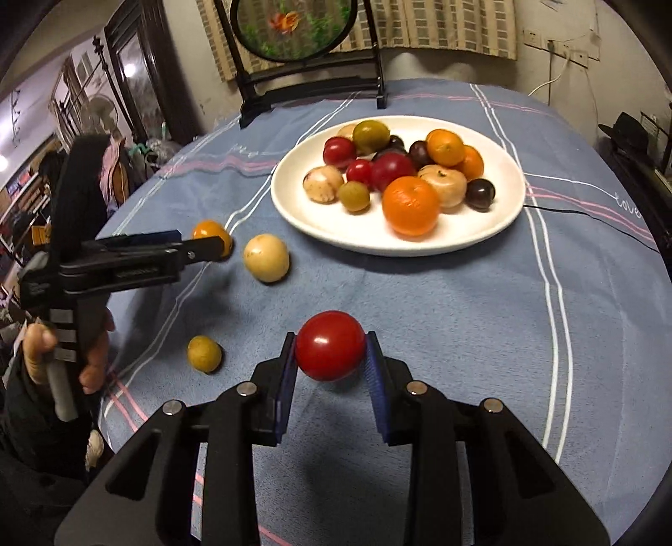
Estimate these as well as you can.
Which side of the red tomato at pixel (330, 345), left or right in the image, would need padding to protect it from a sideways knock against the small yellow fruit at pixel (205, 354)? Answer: left
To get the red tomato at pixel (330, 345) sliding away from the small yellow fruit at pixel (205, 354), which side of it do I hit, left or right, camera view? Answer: left
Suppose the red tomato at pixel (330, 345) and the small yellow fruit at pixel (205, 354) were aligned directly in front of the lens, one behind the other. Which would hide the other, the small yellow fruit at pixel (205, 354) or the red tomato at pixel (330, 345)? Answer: the red tomato
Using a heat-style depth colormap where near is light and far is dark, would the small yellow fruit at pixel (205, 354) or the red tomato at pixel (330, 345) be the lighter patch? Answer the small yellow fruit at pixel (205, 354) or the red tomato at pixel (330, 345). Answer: the red tomato
